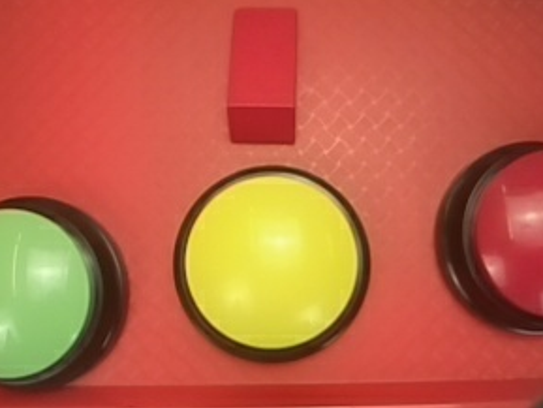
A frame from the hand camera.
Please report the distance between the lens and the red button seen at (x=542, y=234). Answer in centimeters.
The camera is 25.1 centimeters from the red button seen at (x=542, y=234).
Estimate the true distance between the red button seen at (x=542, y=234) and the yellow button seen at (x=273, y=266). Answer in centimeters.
Straight line: 11.2 centimeters.
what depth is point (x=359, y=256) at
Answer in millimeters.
257 millimeters or so.
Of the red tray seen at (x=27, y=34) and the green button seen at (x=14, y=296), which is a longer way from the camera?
The red tray is further.
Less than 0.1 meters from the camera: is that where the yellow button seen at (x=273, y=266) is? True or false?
false
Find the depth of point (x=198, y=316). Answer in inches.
Maybe 10.2 inches.
